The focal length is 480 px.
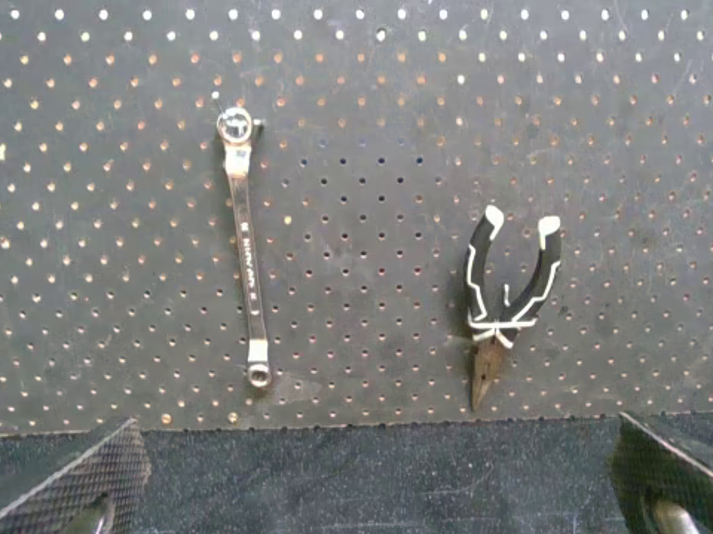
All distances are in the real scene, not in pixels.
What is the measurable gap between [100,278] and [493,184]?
28.5 centimetres

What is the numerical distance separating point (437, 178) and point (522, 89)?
0.078 metres

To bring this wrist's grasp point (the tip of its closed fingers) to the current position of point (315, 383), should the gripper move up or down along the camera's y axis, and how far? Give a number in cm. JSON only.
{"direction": "down", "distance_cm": 5.4}

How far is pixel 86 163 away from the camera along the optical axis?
322mm

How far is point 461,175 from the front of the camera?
327mm

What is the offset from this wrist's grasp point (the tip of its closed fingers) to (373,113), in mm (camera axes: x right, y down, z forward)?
(9, -136, 218)

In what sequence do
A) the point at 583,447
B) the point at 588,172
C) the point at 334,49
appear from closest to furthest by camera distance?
the point at 334,49, the point at 588,172, the point at 583,447

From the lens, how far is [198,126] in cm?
31.6

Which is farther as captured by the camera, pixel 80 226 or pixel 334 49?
pixel 80 226

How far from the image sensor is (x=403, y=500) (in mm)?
321

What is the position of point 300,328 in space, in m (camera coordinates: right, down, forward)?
(-0.041, 0.046, 0.359)

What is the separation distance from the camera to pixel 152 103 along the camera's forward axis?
0.311 m

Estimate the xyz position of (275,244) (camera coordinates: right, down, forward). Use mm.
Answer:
(-57, -16, 340)

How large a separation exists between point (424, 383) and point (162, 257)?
216 mm

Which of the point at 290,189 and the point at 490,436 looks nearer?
the point at 290,189

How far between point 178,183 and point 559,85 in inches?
10.23

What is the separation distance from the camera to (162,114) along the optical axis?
0.313 metres

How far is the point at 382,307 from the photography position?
356 mm

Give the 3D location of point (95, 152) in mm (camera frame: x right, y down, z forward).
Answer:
(-172, -76, 319)

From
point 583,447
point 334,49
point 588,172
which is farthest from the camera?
point 583,447

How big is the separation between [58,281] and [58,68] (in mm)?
144

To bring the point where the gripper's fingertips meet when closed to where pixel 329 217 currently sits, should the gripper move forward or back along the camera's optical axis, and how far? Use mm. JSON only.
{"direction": "forward", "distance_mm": 238}

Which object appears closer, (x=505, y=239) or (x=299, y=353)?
(x=505, y=239)

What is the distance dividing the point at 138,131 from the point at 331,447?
0.263 metres

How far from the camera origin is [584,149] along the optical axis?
32.3cm

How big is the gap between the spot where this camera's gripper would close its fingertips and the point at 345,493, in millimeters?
260

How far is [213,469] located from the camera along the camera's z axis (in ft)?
1.147
